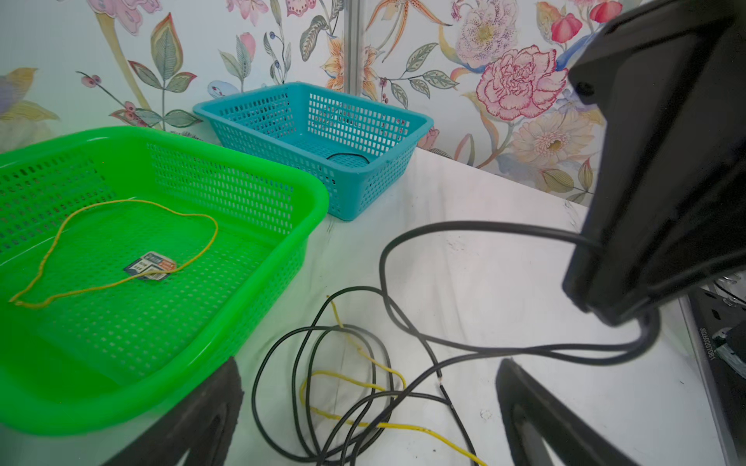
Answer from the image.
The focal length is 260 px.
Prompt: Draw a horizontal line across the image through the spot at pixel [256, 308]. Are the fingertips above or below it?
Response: The fingertips appear below the spot at pixel [256, 308] in the image.

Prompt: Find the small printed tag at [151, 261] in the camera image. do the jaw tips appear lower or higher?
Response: In the camera image, the jaw tips appear lower than the small printed tag at [151, 261].

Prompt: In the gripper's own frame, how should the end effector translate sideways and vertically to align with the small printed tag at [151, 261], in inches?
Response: Move the gripper 10.3 in left and 3.5 in down.

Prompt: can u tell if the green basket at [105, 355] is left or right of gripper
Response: Hmm, left.

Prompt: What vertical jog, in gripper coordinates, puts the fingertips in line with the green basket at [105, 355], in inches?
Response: The gripper's vertical error to the green basket at [105, 355], expressed in its own frame, is 4.5 in down.

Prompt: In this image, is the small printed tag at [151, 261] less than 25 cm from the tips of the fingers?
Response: no

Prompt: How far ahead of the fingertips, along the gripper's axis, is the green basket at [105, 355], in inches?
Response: Still 3.9 in.

